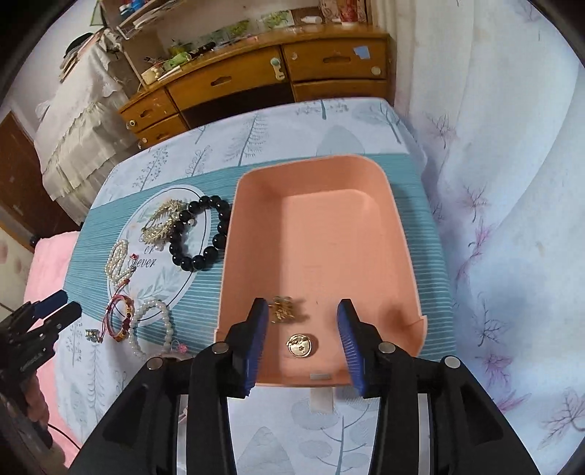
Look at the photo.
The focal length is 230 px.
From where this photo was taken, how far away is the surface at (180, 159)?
Looks like 33cm.
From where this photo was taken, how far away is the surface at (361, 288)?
Looks like 18cm.
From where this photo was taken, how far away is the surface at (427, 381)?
Looks like 6cm.
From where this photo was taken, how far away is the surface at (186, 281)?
Looks like 21cm.
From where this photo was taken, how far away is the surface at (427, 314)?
Looks like 16cm.
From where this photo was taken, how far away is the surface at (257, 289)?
Looks like 19cm.
